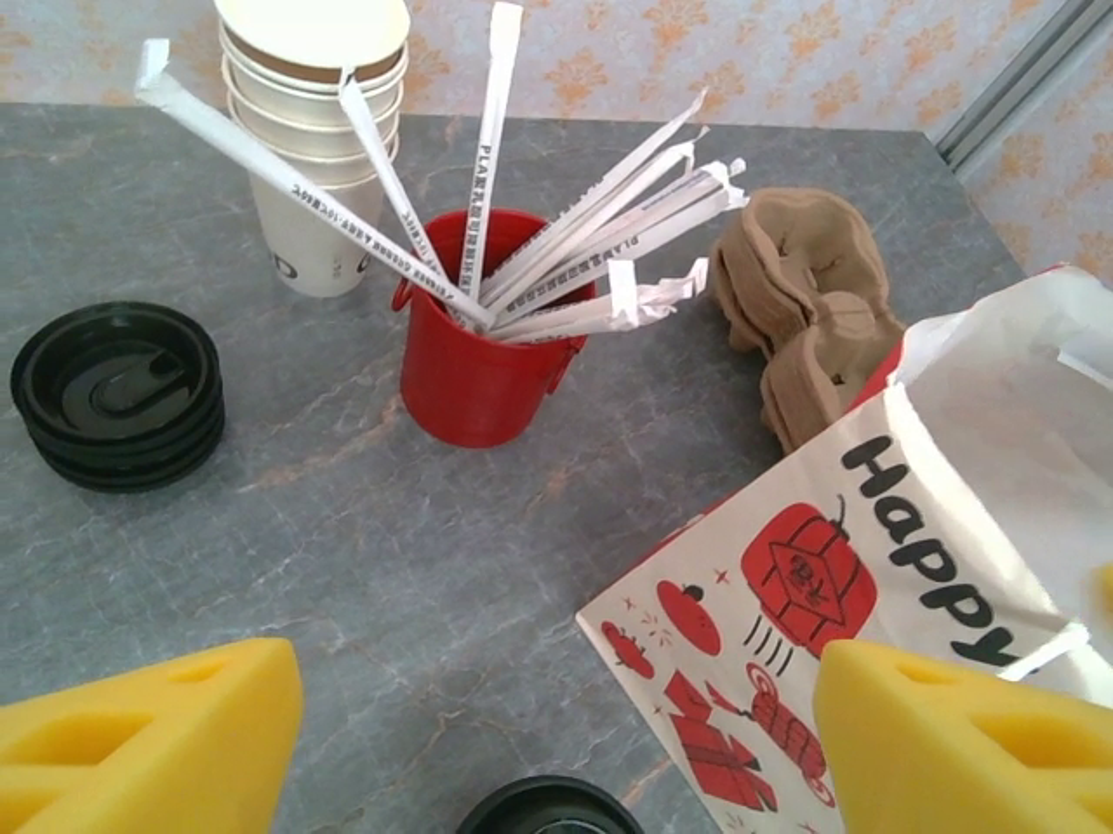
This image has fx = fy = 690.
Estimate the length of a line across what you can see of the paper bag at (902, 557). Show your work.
Real size: about 25.0 cm
Edge pixels: (671, 755), (1100, 388)
Size in the image = sqrt((1100 - 671)^2 + (755 - 388)^2) = 565 px
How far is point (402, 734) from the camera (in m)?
0.344
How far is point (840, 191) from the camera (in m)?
0.673
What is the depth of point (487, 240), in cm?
39.0
